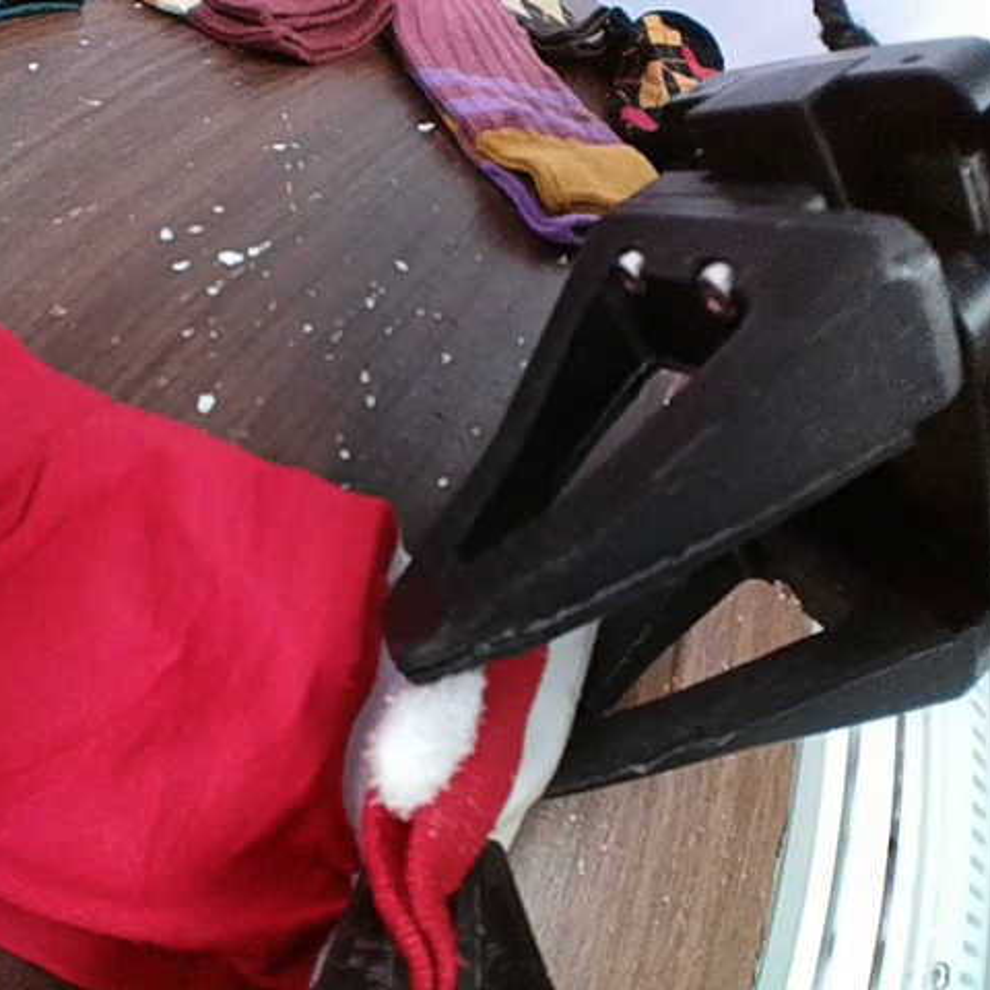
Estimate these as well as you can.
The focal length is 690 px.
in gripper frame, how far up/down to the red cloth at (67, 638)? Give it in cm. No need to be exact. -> up 3
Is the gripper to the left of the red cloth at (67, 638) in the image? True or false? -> false
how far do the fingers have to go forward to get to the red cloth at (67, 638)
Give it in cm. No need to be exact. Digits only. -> 1
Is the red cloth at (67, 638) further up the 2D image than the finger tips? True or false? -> true
